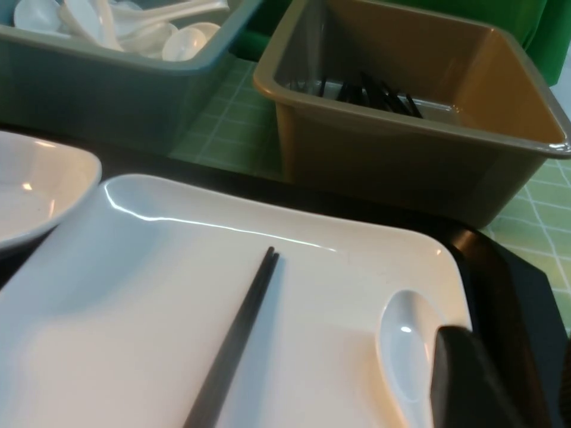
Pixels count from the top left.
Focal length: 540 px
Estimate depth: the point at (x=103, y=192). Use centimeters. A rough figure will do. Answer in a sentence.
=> The range from the camera to the point at (x=103, y=192) is 34 cm.
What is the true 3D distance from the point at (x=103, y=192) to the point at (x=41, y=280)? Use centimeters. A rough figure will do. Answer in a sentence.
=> The actual distance between the point at (x=103, y=192) and the point at (x=41, y=280) is close to 7 cm.
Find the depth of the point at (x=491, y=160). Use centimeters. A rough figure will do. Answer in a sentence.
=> From the look of it, the point at (x=491, y=160) is 36 cm from the camera.
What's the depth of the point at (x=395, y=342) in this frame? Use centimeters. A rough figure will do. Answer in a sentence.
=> Seen from the camera, the point at (x=395, y=342) lies at a depth of 30 cm.
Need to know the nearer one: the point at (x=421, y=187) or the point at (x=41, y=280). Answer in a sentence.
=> Of the point at (x=421, y=187) and the point at (x=41, y=280), the shallower in depth is the point at (x=41, y=280).
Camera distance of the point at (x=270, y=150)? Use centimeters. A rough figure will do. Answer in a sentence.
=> Along the camera's viewing axis, the point at (x=270, y=150) is 48 cm out.
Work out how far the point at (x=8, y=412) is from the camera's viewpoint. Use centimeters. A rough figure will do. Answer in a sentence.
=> Measured from the camera, the point at (x=8, y=412) is 24 cm away.
